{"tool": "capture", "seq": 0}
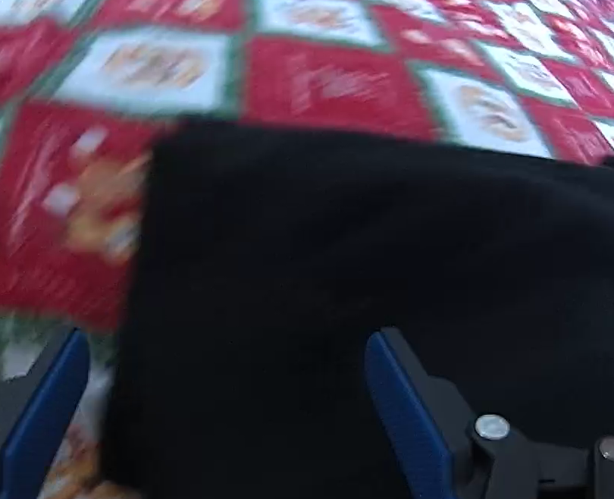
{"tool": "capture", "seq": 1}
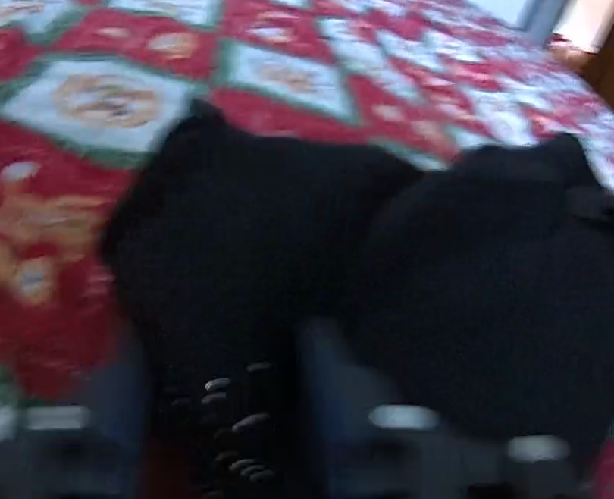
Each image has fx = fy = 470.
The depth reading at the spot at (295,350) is 11.1 cm.
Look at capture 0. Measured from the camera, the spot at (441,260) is 15.3 cm away.
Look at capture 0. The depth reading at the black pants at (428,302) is 14.8 cm.
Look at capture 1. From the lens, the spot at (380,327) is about 11.7 cm away.
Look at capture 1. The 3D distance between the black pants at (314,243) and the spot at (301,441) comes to 5.2 cm.
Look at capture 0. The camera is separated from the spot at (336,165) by 15.3 cm.
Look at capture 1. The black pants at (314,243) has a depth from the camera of 12.4 cm.
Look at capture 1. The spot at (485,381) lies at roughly 10.5 cm from the camera.
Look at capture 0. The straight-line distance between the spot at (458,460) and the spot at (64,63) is 23.1 cm.
